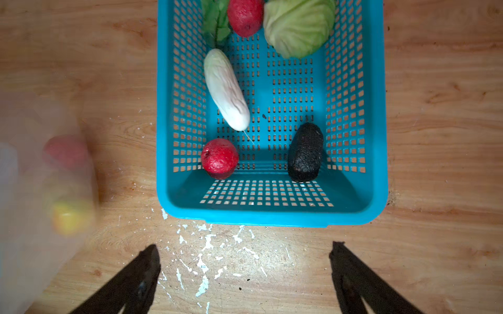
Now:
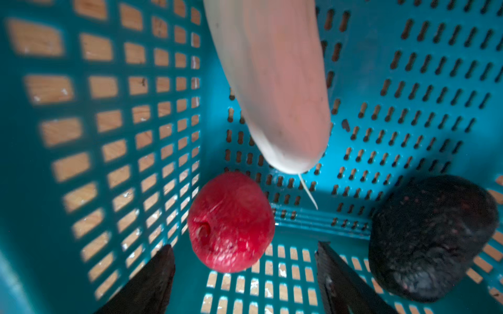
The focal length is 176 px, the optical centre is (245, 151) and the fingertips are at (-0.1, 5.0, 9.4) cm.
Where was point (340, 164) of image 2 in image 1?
[267, 134]
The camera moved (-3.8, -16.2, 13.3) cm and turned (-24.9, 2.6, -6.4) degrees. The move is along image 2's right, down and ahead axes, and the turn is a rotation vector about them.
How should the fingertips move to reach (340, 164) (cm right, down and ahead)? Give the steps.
In image 1: (267, 134)
Lens distortion: small
With the camera's turn undone = (267, 134) rotated by (24.9, -2.6, 6.4) degrees = (268, 51)
Shift in y = 51 - 164 = -113 px
Pixels from centre = 51 - 151 = -100 px
Depth = (focal length * move down - pixels from centre * move ahead) / shift = (176 * (-16.2) - (-100) * 13.3) / (-113) = (-2851.2 - (-1330)) / (-113) = -1521.2 / (-113) = 13.5 cm
Right of the camera = (x - centre x) * depth / focal length = (340 - 245) * 13.5 / 176 = 7.3 cm
Down from the camera = (y - centre y) * depth / focal length = (164 - 151) * 13.5 / 176 = 1.0 cm
From the fingertips = (right, down, depth) - fingertips = (7.3, 1.0, 13.5) - (-0.1, 5.0, 9.4) = (7.4, -4.0, 4.1) cm
Would the fingertips close on that exact spot? no
